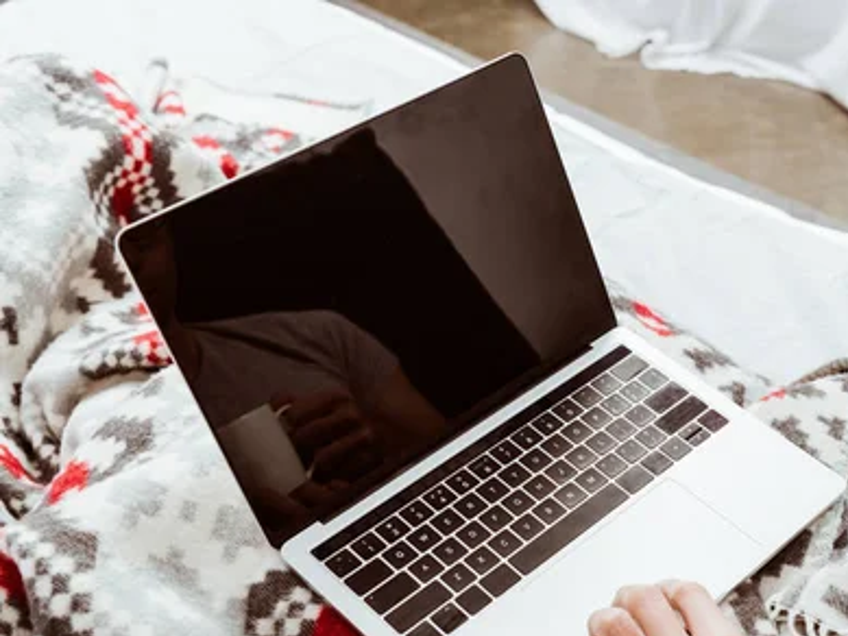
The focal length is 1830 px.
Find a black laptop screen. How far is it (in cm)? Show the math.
Location: (373, 292)
Endpoints: (203, 410), (561, 166)
Size in pixels = √((561 − 203)² + (410 − 166)²) = 433 px
Real size ≈ 27.4 cm
Distance from the camera = focal length × real size ÷ size in pixels = 1830 × 27.4 ÷ 433 = 115.8 cm
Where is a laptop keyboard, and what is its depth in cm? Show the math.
Location: (517, 497)
Endpoints: (365, 597), (683, 388)
Size in pixels = √((683 − 365)² + (597 − 388)²) = 381 px
Real size ≈ 24.5 cm
Distance from the camera = focal length × real size ÷ size in pixels = 1830 × 24.5 ÷ 381 = 117.7 cm
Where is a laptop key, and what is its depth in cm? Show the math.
Location: (565, 530)
Endpoints: (487, 589), (620, 491)
Size in pixels = √((620 − 487)² + (589 − 491)²) = 165 px
Real size ≈ 10.5 cm
Distance from the camera = focal length × real size ÷ size in pixels = 1830 × 10.5 ÷ 165 = 116.5 cm
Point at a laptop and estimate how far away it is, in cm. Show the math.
Location: (458, 401)
Endpoints: (256, 173), (720, 597)
Size in pixels = √((720 − 256)² + (597 − 173)²) = 629 px
Real size ≈ 39.9 cm
Distance from the camera = focal length × real size ÷ size in pixels = 1830 × 39.9 ÷ 629 = 116.1 cm
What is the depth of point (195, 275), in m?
1.082
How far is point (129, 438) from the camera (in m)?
1.190
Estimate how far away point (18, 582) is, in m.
1.123
